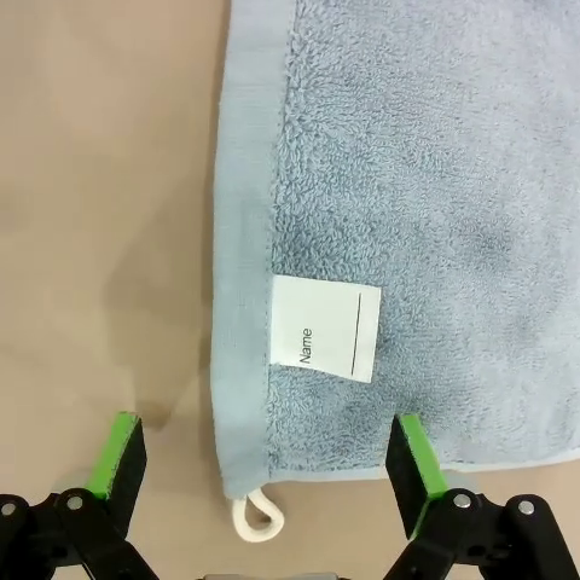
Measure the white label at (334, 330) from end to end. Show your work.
Real span ≈ 3.4 cm
Endpoints: (271, 323), (375, 335)
Span in pixels = √((375 − 271)² + (335 − 323)²) = 105 px
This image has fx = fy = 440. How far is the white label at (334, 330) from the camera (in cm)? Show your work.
Distance = focal length × real span ÷ span in pixels = 440 × 3.4 ÷ 105 = 14.2 cm
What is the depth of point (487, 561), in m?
0.08
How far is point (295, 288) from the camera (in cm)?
13.6
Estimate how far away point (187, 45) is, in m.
0.11
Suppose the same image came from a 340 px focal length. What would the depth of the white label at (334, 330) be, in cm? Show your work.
Distance = focal length × real span ÷ span in pixels = 340 × 3.4 ÷ 105 = 11.0 cm
